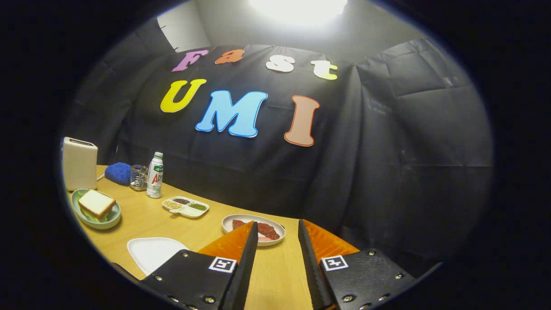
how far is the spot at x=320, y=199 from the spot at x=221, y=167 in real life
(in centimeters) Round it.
Around 52 cm.

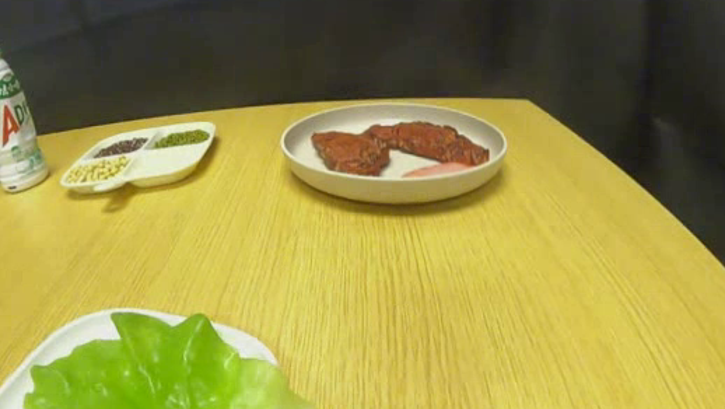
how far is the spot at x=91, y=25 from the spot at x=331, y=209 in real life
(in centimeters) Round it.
Around 62 cm.

